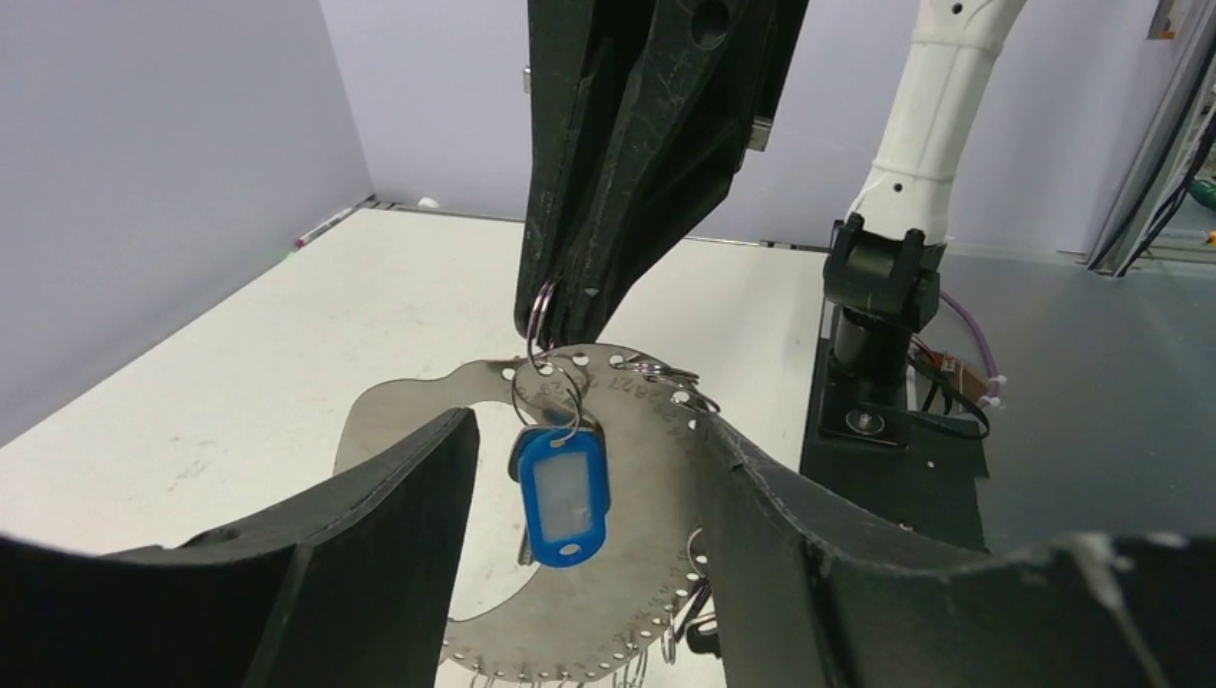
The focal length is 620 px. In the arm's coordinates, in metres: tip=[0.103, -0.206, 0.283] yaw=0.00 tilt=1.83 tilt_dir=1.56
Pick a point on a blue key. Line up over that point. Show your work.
Blue key: pixel (565, 495)
Where the gripper would land: (585, 442)
Error right in the picture ≈ -0.005 m
Error up in the picture ≈ -0.005 m
Picture right, in the arm's axes = (cos(yaw), sin(yaw)) = (cos(0.00), sin(0.00)) = (1.000, 0.000)
Picture up, in the arm's axes = (-sin(yaw), cos(yaw)) = (0.000, 1.000)
Move = error right × picture right + error up × picture up = -0.005 × (1.000, 0.000) + (-0.005) × (0.000, 1.000) = (-0.005, -0.005) m
Goal = tip + move = (0.103, -0.206) + (-0.005, -0.005) = (0.098, -0.211) m
Distance to move = √((-0.005)² + (-0.005)²) = 0.007 m
Lined up before the move (within 0.02 m)? 0.007 < 0.02, so yes
